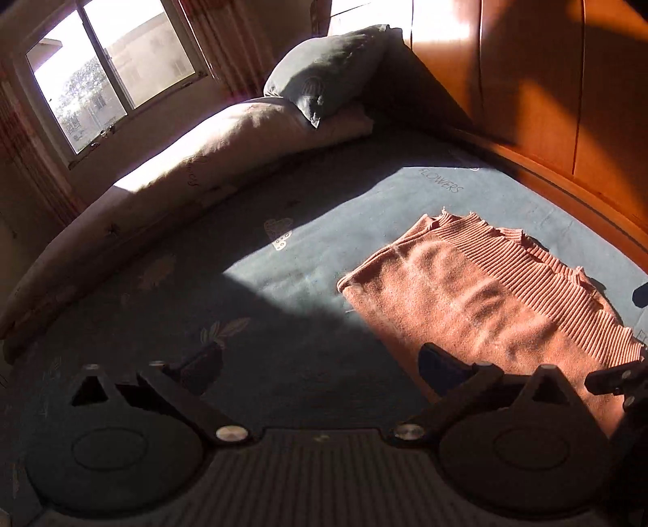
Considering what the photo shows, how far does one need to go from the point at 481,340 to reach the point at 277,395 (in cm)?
29.9

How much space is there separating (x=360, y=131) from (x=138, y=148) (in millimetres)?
1944

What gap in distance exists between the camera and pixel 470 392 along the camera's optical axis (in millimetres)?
77

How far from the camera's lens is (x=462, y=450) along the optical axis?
0.051 m

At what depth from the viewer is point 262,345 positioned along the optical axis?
0.493m

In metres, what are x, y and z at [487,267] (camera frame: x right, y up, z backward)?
(0.255, 0.010, -0.415)

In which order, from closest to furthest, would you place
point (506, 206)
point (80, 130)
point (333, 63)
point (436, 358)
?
point (436, 358) < point (506, 206) < point (333, 63) < point (80, 130)

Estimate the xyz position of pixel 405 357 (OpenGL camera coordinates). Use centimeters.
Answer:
(11.3, -11.1, -38.4)

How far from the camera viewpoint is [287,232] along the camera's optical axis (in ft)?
2.224

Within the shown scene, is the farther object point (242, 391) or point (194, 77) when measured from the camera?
point (194, 77)

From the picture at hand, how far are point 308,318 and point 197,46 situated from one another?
2.371 m

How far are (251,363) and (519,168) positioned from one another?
668 mm

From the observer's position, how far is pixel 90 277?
874 mm

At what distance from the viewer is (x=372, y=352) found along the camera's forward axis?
1.372 feet

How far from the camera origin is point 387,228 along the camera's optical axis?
0.574 m

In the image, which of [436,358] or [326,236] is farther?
[326,236]

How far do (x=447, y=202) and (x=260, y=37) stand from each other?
198.5cm

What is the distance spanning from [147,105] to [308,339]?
7.754ft

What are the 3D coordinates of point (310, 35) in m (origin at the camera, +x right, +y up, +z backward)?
(-0.058, 1.336, -1.297)

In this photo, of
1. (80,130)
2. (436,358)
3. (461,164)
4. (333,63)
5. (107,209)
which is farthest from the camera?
(80,130)

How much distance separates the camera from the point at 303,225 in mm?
677

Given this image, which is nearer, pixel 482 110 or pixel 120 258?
pixel 482 110

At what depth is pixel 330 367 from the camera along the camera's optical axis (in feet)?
1.397
